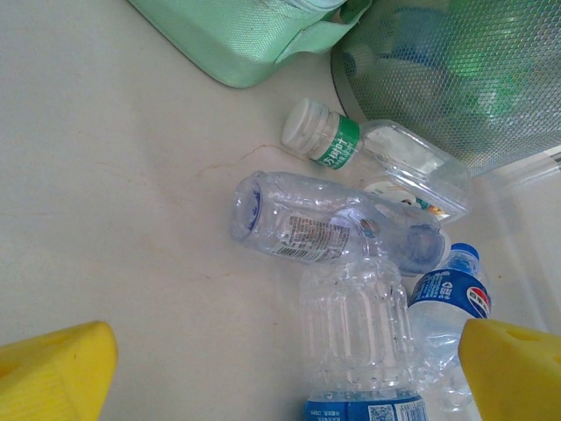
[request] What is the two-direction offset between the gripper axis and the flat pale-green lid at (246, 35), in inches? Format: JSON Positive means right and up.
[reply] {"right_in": -1.0, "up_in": 3.1}
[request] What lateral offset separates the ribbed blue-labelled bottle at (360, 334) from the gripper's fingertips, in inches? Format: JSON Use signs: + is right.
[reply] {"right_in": 1.6}
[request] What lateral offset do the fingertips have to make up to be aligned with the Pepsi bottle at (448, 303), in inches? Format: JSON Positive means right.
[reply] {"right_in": 4.4}
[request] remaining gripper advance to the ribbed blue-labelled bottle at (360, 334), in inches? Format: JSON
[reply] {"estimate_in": 2.6}
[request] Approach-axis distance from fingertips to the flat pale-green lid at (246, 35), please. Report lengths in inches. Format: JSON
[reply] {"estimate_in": 7.1}
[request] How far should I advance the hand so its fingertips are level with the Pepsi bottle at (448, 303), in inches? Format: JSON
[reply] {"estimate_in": 4.6}
